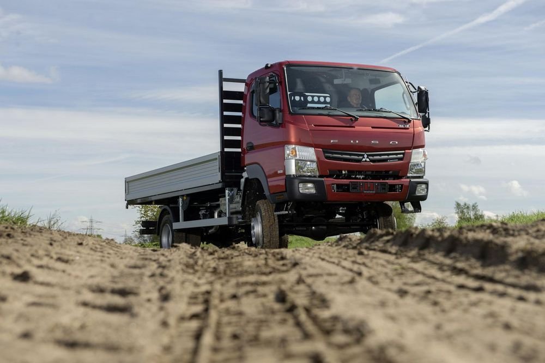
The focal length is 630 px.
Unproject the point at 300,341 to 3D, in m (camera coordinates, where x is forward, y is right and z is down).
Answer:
(3.82, 0.17, 0.97)

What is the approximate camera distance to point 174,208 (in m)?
15.3

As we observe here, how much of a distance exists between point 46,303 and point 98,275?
67.7 inches

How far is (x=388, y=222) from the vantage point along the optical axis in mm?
11359

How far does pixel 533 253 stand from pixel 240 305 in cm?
287

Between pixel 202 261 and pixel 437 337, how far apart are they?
4771mm

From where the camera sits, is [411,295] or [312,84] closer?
[411,295]

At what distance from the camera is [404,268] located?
670 cm

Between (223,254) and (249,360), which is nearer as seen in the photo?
(249,360)

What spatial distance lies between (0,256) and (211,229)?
690 cm

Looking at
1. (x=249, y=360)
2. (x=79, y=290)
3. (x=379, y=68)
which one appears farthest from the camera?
(x=379, y=68)

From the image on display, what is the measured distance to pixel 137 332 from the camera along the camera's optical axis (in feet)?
13.6

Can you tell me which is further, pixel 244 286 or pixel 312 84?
pixel 312 84

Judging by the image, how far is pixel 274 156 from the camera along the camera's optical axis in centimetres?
1038

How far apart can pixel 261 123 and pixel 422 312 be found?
6.68m

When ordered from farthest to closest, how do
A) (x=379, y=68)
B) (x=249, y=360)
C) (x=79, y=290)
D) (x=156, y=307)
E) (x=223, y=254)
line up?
(x=379, y=68) > (x=223, y=254) > (x=79, y=290) > (x=156, y=307) > (x=249, y=360)

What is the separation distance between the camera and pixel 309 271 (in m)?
6.59

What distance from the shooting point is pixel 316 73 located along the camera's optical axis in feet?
35.2

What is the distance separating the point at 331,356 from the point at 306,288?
221cm

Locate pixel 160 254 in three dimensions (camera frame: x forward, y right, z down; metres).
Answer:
(9.41, -1.67, 1.09)

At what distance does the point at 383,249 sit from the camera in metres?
8.15

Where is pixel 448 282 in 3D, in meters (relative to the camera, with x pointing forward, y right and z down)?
(5.76, 1.60, 0.92)

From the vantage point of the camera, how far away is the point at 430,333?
3.91 metres
